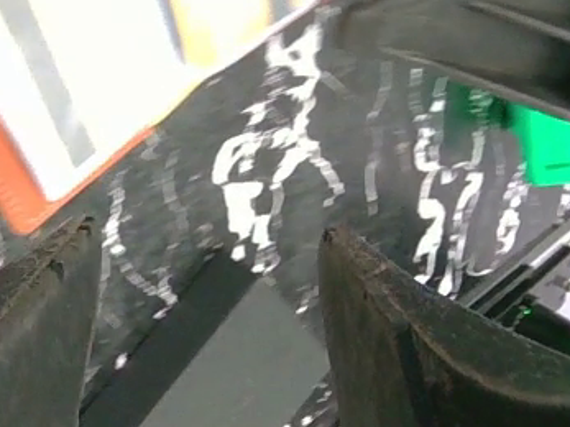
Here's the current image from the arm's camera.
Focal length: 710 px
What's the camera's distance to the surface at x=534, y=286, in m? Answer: Looks like 0.620 meters.
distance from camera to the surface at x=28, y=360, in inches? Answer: About 3.6 inches.
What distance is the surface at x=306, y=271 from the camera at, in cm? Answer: Close to 36.4 centimeters.
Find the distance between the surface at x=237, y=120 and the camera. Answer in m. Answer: I'd estimate 0.279 meters.
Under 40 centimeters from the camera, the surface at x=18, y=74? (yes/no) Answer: Yes.
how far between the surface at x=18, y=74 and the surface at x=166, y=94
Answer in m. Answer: About 0.055 meters.
